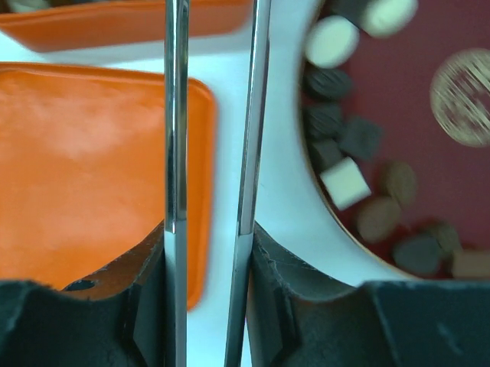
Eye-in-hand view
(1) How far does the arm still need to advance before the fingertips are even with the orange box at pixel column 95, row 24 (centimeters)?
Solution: Around 13.5 centimeters forward.
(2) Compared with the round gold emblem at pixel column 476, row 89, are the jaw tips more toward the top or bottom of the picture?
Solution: The jaw tips are nearer the bottom of the picture than the round gold emblem at pixel column 476, row 89.
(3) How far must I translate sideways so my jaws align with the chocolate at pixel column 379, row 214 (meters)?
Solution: Estimate: 0.126 meters right.
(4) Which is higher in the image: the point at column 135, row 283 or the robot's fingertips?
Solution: The robot's fingertips are higher in the image.
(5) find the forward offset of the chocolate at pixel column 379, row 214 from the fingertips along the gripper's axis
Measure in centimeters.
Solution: 5.7 centimeters more.
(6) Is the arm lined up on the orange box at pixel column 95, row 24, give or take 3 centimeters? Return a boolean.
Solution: false
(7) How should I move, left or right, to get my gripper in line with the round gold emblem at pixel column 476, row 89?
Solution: I'd say right.
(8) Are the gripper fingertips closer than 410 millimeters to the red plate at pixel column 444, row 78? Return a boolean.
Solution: true
